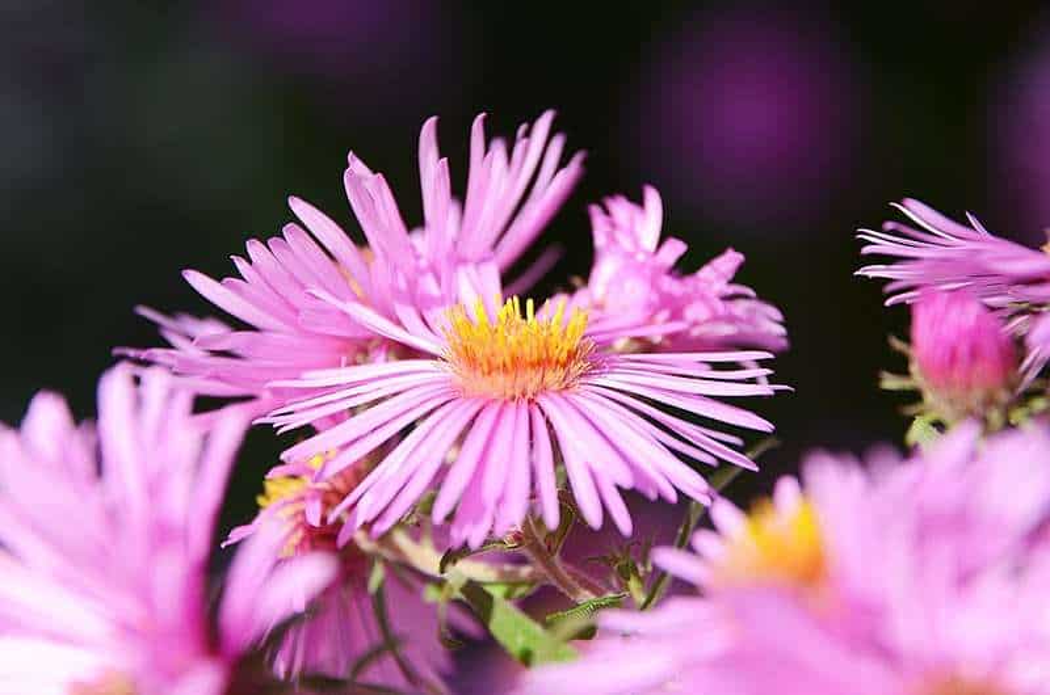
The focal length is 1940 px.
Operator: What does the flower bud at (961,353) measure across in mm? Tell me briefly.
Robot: It measures about 8 millimetres.
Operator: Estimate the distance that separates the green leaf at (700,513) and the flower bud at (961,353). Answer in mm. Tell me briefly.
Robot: Around 25 millimetres.
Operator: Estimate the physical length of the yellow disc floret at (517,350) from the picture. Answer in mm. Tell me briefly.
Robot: 12 millimetres, roughly.
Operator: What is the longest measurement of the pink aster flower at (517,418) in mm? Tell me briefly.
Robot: Maybe 40 millimetres.
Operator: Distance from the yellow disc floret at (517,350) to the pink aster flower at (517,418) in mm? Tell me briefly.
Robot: Approximately 10 millimetres.
